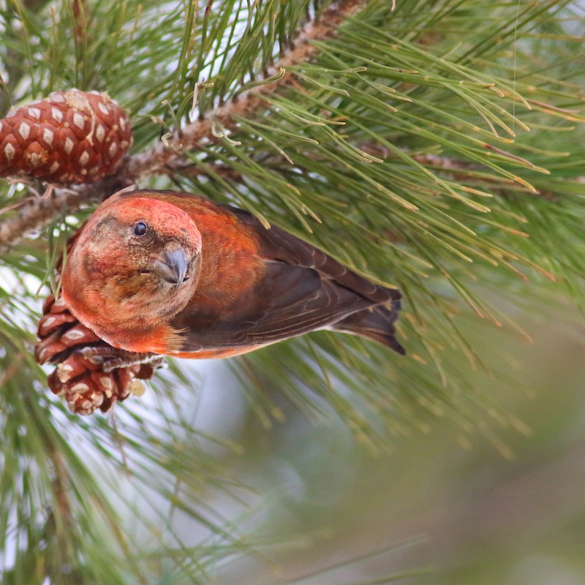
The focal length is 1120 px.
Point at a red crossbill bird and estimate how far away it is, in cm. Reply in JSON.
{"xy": [211, 280], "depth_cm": 39.0}
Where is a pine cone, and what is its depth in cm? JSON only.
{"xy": [60, 139], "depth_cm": 32.2}
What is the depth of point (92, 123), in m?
0.32
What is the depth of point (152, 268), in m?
0.35
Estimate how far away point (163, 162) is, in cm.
34.3
